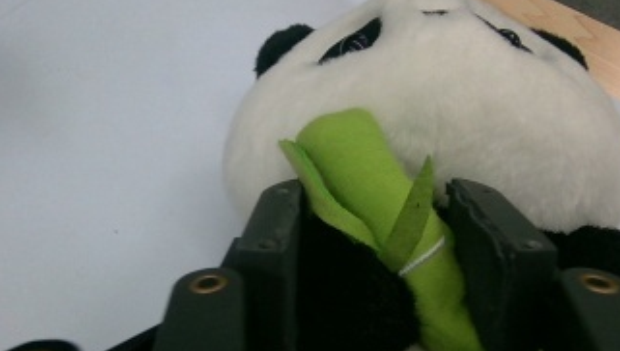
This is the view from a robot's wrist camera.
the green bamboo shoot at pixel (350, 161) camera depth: 9.5 centimeters
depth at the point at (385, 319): 8.3 centimeters
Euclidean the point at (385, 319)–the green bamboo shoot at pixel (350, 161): 3.5 centimeters
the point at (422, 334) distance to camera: 8.3 centimeters
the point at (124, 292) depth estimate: 19.6 centimeters
